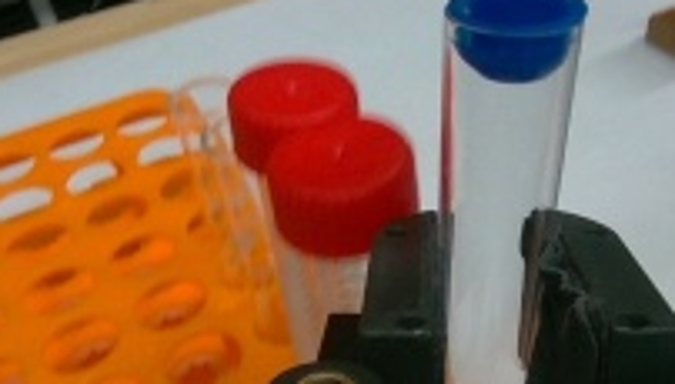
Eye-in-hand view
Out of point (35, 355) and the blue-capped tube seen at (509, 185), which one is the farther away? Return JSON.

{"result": "point (35, 355)"}

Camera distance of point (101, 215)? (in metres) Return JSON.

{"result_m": 0.223}

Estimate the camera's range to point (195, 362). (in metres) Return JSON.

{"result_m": 0.174}

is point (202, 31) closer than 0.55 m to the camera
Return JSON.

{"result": true}

